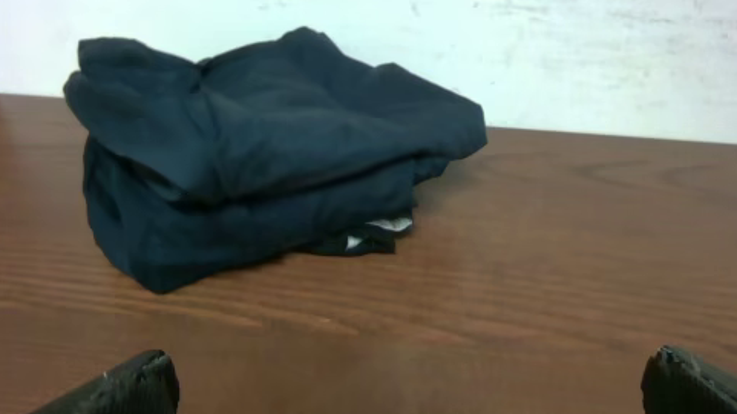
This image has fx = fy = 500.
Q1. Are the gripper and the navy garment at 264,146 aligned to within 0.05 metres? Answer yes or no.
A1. no

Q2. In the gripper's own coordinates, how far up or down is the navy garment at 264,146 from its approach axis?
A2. down by 0.030 metres

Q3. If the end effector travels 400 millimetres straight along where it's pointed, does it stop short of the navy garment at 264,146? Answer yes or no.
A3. no

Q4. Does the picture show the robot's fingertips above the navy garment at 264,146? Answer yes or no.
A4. no

